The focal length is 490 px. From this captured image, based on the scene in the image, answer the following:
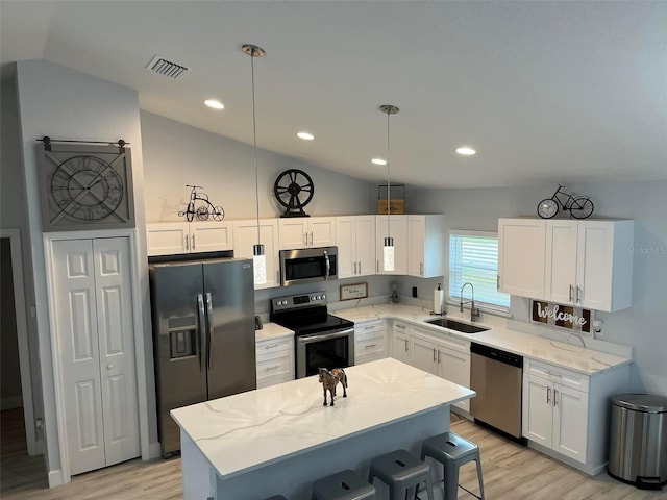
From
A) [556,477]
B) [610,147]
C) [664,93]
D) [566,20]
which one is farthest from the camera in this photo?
[556,477]

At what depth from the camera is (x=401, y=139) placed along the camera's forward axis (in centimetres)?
419

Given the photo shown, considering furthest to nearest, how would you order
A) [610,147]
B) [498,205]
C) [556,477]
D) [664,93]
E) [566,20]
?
[498,205]
[556,477]
[610,147]
[664,93]
[566,20]

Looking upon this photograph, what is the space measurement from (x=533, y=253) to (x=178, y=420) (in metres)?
3.36

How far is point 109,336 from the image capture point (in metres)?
4.20

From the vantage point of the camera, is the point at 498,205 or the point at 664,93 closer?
the point at 664,93

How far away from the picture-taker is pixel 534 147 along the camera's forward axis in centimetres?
372

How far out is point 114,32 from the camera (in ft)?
9.66

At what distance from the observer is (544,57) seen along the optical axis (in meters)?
2.37

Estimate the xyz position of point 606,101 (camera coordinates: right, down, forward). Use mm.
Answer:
(1515, -825, 2748)

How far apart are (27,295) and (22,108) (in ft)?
5.50

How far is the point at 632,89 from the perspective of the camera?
256 cm

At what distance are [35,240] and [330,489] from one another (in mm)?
2876

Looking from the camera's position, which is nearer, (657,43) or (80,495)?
(657,43)

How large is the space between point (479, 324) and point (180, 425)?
3533 mm

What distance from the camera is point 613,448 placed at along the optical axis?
13.3ft

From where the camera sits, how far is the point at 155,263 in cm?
468

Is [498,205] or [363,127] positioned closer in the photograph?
[363,127]

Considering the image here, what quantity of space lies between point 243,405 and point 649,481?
3.24 m

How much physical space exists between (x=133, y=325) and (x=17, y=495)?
5.06 feet

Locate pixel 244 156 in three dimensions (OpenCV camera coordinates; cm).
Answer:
(-99, -103, 547)

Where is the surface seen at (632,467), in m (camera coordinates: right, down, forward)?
(2.38, 1.73, 3.94)

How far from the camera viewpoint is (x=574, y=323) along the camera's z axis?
15.1 ft
